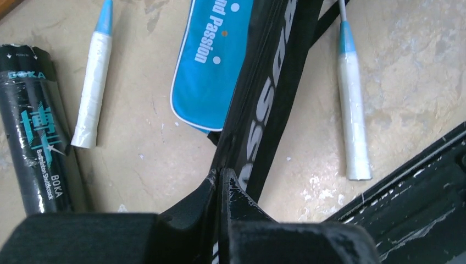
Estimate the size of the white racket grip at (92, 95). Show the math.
True size ≈ 15.5 cm
Edges: (83, 147), (104, 34)
Size in the image = √((104 - 83)² + (147 - 34)²) = 115 px
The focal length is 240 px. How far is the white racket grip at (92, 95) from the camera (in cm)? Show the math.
Distance from the camera = focal length × true size / size in the image = 240 × 15.5 / 115 = 32.3 cm
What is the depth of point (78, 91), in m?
0.352
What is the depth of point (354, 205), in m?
0.319
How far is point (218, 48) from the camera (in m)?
0.322
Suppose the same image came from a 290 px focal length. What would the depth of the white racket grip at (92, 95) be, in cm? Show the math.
Distance from the camera = focal length × true size / size in the image = 290 × 15.5 / 115 = 39.1 cm
